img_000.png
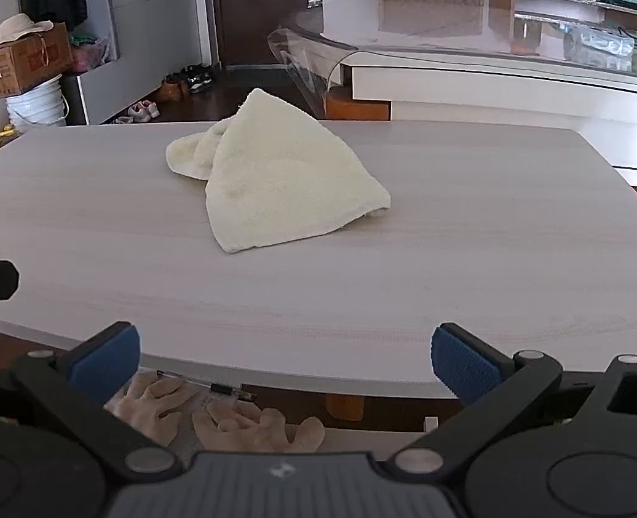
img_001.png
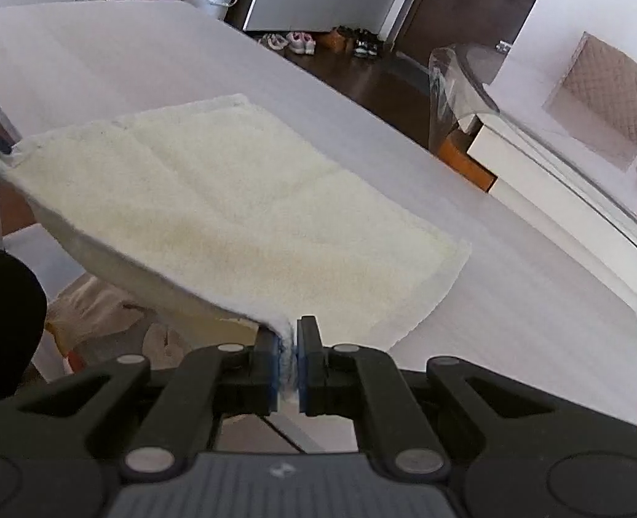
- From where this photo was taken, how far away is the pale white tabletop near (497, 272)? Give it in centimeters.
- The depth is 38.4 centimeters.
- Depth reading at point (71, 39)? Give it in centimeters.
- Looks like 39.6 centimeters.
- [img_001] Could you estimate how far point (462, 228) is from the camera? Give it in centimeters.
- Approximately 41.7 centimeters.
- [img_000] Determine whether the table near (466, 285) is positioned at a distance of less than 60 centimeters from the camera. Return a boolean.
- True
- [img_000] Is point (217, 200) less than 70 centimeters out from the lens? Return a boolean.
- True
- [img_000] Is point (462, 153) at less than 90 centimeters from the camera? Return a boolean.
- True
